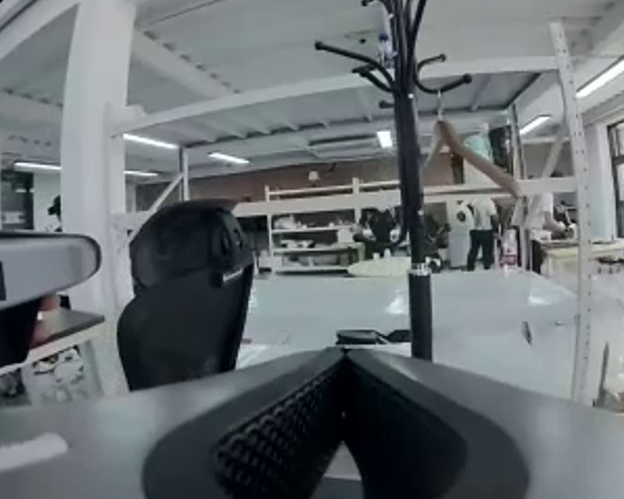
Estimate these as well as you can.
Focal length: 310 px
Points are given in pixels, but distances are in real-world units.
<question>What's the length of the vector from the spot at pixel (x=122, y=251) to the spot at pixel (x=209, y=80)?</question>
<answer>Roughly 2.33 m.</answer>
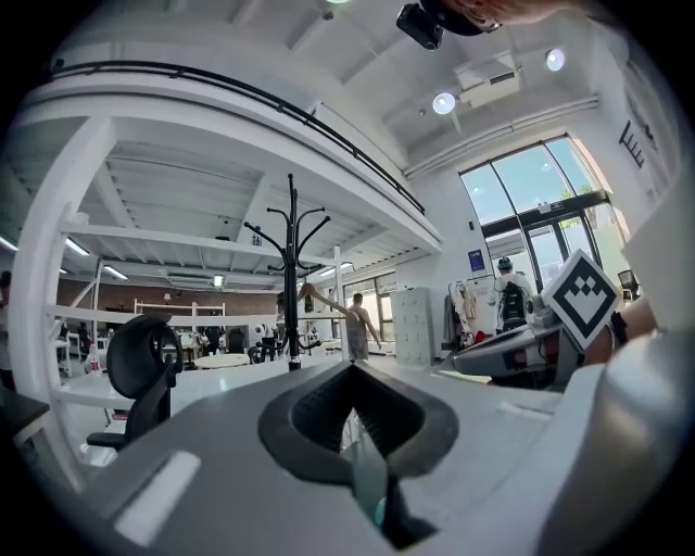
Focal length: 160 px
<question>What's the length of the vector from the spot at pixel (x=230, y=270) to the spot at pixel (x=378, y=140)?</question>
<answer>Roughly 3.94 m.</answer>
